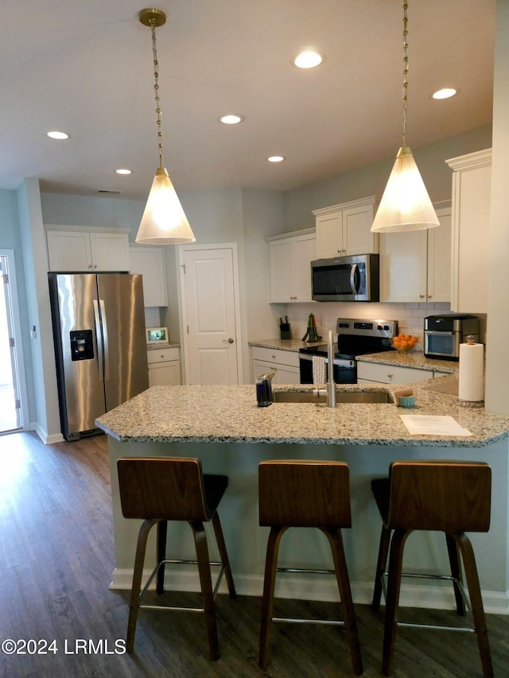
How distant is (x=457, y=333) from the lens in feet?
11.3

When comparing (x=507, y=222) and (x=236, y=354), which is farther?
(x=236, y=354)

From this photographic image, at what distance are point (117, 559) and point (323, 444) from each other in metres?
1.30

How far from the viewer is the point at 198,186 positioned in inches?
195

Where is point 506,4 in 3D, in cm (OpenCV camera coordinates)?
(103, -138, 182)

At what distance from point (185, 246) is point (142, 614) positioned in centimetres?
394

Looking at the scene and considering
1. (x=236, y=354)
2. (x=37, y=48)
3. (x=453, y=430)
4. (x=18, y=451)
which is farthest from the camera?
(x=236, y=354)

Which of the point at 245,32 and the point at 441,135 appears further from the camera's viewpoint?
the point at 441,135

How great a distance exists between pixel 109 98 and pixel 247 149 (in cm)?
135

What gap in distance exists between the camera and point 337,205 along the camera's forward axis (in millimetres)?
4324

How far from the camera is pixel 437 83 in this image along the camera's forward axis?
8.63 feet

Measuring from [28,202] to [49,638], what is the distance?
3.83m

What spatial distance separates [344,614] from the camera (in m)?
1.70

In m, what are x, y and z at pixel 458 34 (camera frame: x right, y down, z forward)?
(0.98, -1.47, 2.13)

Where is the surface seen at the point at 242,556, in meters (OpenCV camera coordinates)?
(-0.06, 1.10, 2.24)

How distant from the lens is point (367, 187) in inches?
175

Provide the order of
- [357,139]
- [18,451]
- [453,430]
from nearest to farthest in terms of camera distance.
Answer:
[453,430], [357,139], [18,451]

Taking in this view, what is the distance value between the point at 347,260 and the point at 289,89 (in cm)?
185

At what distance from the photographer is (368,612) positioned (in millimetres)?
2066

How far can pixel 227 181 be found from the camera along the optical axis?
4.79 meters

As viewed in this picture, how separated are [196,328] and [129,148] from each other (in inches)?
90.2

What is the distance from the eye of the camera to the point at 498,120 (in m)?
1.89

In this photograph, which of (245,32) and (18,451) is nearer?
(245,32)
